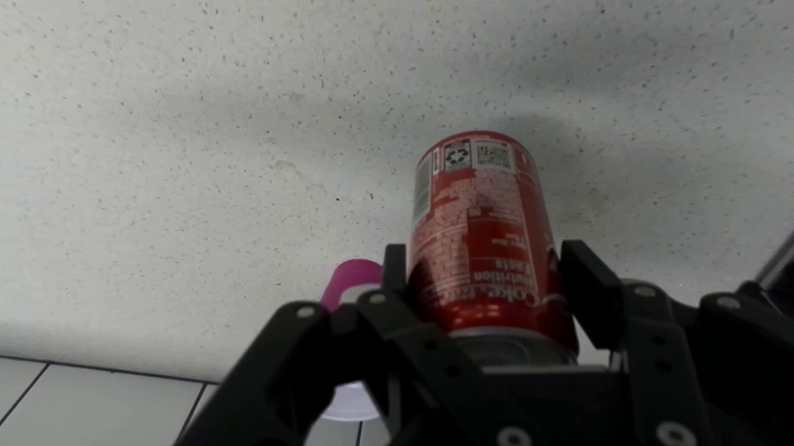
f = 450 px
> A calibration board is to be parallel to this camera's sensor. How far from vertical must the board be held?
~52°
